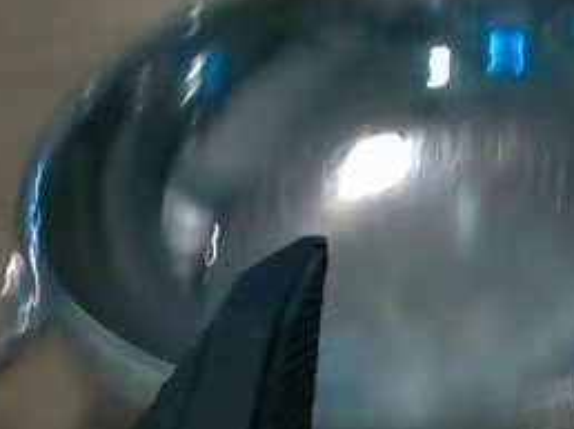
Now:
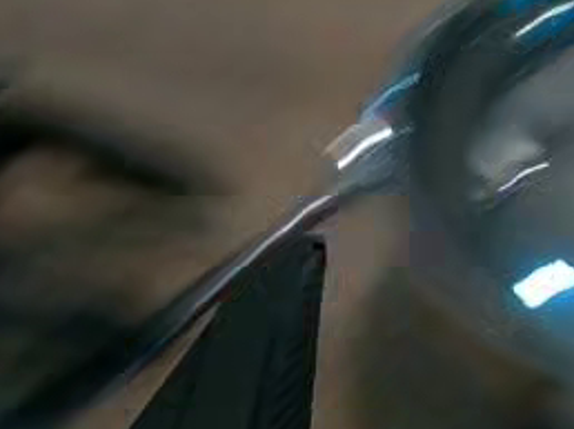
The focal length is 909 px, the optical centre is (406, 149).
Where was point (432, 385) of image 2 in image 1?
out of view
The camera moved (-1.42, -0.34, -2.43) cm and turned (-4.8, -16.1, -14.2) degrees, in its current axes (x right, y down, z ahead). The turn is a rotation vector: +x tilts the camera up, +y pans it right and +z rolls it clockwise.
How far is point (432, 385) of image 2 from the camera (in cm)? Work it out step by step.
In image 1: out of view, so can't triangulate
Depth by eye ≈ 20.6 cm
